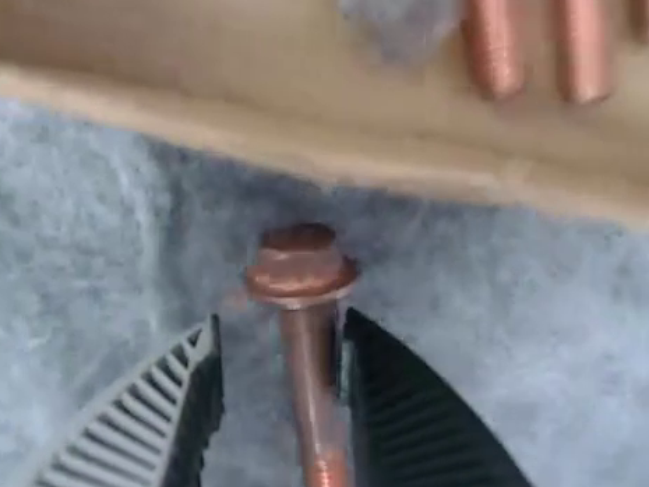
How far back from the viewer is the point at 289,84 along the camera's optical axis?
11.5cm

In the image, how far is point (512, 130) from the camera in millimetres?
125

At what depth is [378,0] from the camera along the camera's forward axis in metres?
0.115

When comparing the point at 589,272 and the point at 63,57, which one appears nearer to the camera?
the point at 63,57

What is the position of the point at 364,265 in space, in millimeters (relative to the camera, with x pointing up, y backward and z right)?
(-4, -124, 8)

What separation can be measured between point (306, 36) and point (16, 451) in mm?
95

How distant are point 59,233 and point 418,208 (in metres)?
0.067

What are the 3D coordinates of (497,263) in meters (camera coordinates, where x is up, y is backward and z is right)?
(-0.004, -0.128, 0.035)

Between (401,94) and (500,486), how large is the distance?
71 millimetres

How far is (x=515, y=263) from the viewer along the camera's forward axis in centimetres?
12.9

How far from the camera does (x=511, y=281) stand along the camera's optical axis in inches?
5.11

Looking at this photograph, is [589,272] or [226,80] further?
[589,272]

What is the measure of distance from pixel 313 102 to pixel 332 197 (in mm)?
18

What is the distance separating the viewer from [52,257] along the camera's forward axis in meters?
0.112

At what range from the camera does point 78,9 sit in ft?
0.345

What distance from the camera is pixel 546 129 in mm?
127
